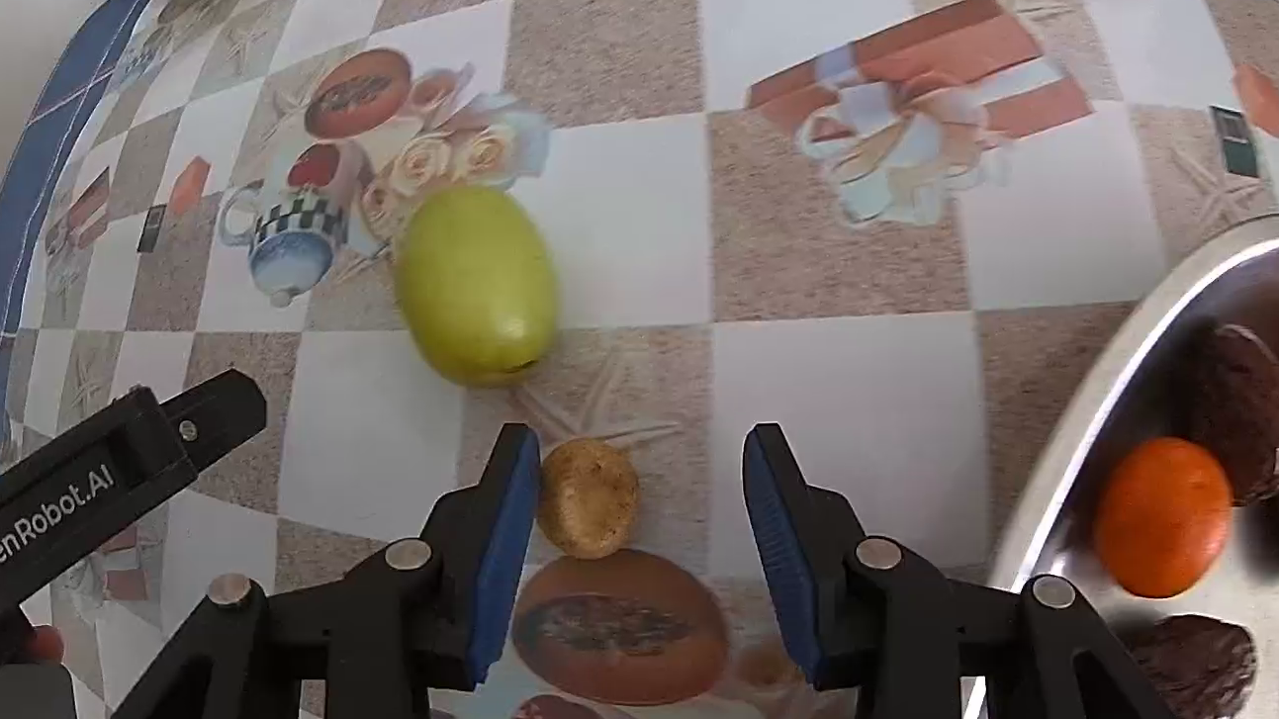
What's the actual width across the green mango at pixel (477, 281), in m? about 0.037 m
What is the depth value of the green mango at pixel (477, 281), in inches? about 5.1 in
